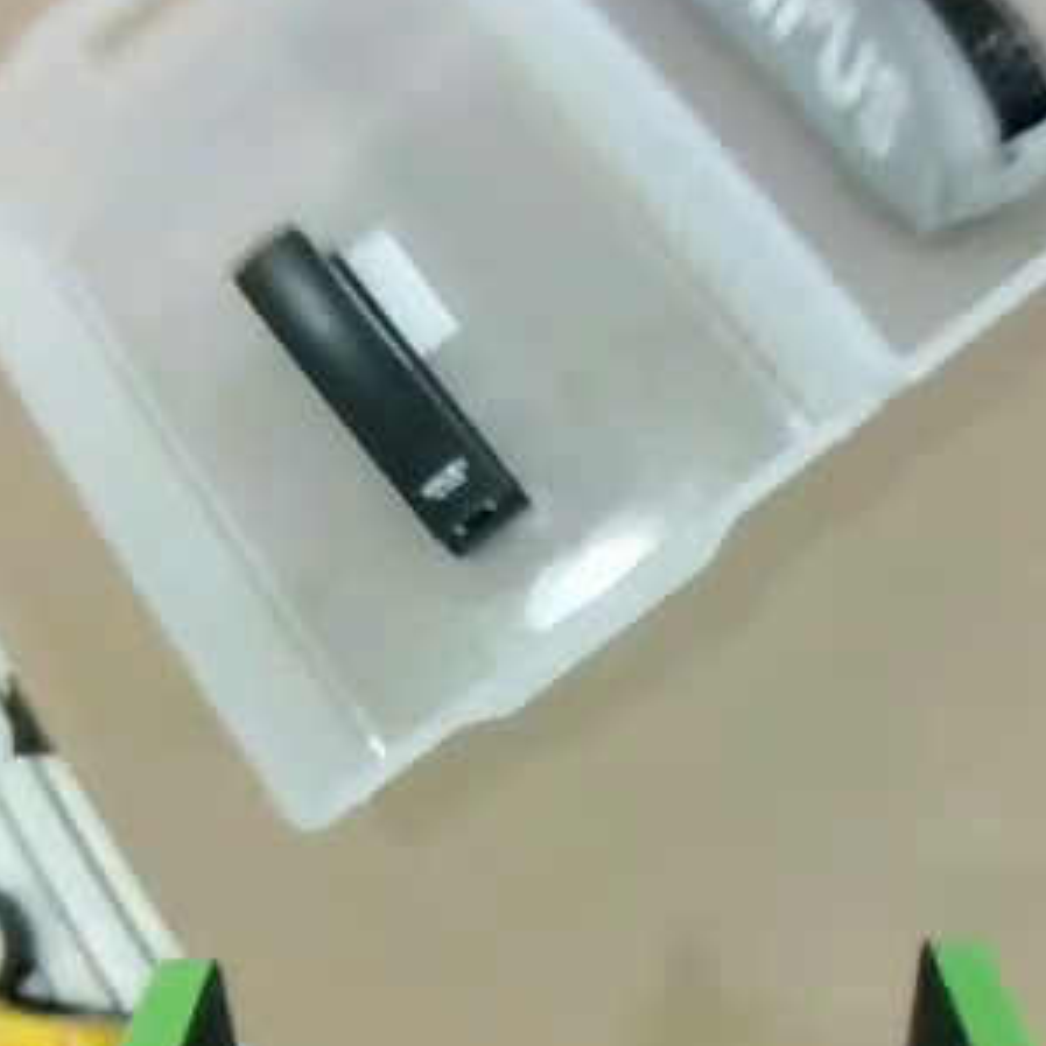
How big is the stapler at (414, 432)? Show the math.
Actual span ~ 12.1 cm
Opposite edges: (266, 244), (495, 535)
Span in pixels = sqrt((495 - 266)**2 + (535 - 244)**2) = 370 px
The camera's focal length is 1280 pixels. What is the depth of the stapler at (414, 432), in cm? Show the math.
Depth = focal length * actual span / span in pixels = 1280 * 12.1 / 370 = 41.9 cm
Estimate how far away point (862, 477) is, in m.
0.415
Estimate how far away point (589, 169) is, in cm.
43.5
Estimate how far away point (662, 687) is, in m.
0.422
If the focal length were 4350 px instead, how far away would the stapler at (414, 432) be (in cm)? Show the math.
Depth = focal length * actual span / span in pixels = 4350 * 12.1 / 370 = 142.3 cm
